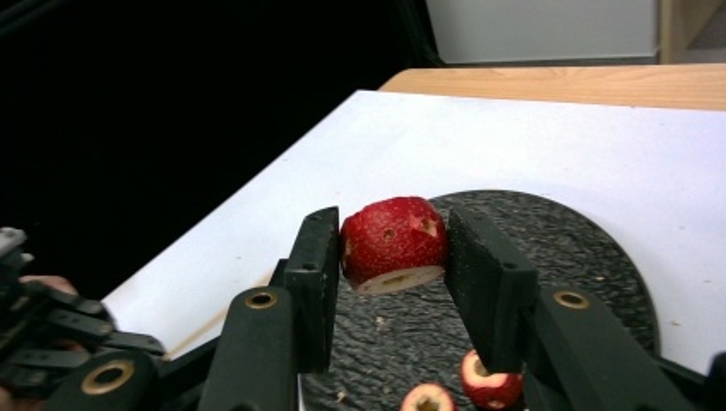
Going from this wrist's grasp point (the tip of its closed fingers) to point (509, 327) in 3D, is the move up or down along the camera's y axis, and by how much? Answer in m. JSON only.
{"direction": "down", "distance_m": 0.017}

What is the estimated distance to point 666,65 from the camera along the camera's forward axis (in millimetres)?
337

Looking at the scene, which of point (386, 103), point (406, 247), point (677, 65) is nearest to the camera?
point (406, 247)

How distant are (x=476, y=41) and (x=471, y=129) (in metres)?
1.062

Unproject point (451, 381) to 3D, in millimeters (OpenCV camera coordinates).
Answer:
(50, 99, 209)

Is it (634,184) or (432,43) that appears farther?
(432,43)

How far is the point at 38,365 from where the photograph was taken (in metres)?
0.227

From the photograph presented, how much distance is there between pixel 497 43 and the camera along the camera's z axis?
125.5cm

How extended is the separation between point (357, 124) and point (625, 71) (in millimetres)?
314

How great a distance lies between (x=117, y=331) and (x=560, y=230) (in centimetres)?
30.6

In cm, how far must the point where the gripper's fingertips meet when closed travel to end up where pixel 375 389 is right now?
15.3

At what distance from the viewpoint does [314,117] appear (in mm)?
1087

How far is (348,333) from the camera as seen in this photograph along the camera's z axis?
0.261m

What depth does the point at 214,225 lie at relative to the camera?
51.7cm

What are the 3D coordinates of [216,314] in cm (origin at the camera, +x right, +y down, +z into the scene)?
(-14.6, 11.0, 37.2)

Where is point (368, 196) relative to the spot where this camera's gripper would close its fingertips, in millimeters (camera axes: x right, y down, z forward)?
(-2, -16, 278)

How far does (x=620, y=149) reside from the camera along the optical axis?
27.9 centimetres

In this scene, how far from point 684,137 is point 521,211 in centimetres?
12.8

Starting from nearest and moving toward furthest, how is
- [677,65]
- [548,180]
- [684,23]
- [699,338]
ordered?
1. [699,338]
2. [548,180]
3. [677,65]
4. [684,23]

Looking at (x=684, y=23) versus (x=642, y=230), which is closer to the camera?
(x=642, y=230)

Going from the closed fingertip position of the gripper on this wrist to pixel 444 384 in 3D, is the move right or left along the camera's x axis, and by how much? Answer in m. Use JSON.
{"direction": "right", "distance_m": 0.037}

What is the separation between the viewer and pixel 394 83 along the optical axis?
58.8 cm

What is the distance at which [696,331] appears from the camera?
0.599 feet

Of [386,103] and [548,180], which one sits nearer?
[548,180]

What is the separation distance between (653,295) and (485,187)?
0.474 ft

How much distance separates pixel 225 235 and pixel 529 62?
118.4cm

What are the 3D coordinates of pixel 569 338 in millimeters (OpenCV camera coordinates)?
(31, 20, 55)
